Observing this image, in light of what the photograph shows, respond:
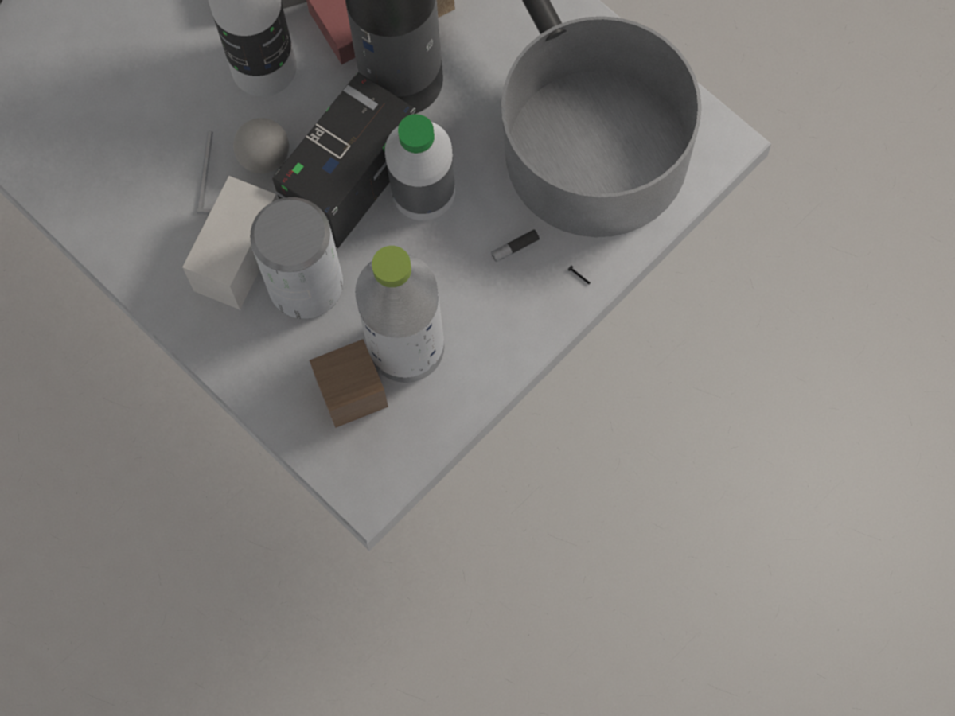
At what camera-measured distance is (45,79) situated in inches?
66.99

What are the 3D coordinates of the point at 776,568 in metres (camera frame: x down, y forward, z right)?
(0.265, 2.333, 0.376)

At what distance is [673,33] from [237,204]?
113.7 centimetres

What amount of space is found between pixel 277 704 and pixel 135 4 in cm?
95.1

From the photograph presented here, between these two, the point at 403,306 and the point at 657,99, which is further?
the point at 657,99

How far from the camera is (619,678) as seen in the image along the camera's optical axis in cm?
229.4

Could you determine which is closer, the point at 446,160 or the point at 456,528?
the point at 446,160

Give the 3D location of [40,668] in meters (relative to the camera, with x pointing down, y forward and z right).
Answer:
(0.388, 2.315, -0.546)

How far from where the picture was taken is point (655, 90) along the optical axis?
1678 millimetres

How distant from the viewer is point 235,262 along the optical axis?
1.577m

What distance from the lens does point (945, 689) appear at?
2.280 meters

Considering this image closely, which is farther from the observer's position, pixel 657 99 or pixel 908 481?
pixel 908 481

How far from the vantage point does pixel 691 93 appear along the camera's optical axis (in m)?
1.596

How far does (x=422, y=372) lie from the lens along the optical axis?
5.204 ft

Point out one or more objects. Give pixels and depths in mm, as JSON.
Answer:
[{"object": "cube", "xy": [349, 383], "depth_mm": 1550}, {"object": "box", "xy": [344, 155], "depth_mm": 1588}]

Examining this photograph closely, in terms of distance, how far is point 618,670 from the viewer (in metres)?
2.297

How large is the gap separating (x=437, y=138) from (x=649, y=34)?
0.689ft

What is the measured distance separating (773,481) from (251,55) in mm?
1037
